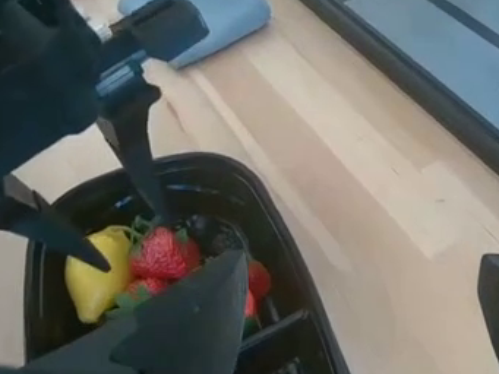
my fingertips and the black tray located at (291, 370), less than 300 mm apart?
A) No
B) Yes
B
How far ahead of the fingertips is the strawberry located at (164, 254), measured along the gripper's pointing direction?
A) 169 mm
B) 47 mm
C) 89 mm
A
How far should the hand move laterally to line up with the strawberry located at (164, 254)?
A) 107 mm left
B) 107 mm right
A
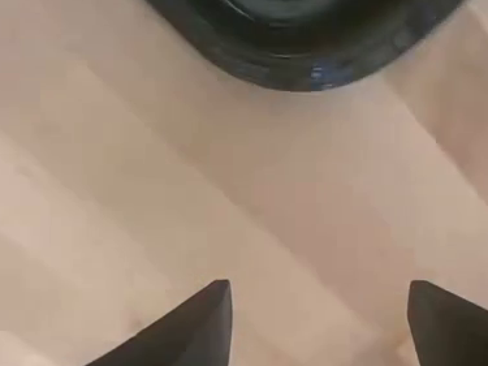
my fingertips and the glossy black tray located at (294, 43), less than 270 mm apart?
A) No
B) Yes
B
